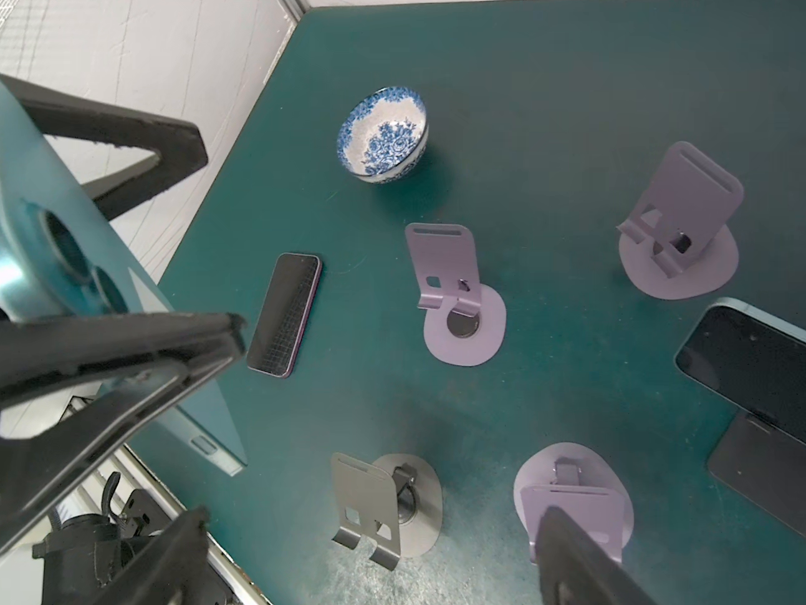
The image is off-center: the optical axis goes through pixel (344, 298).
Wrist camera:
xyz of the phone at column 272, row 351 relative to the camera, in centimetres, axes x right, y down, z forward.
-12.1, 6.7, 51.7
